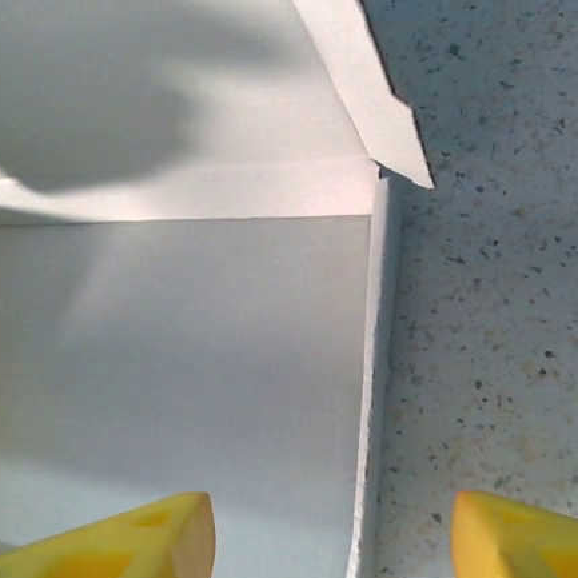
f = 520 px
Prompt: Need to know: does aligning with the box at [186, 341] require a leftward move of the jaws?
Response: yep

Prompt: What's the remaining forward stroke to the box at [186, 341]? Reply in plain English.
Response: In the pointing direction, the distance still to close between the jaws and the box at [186, 341] is 9.5 centimeters.

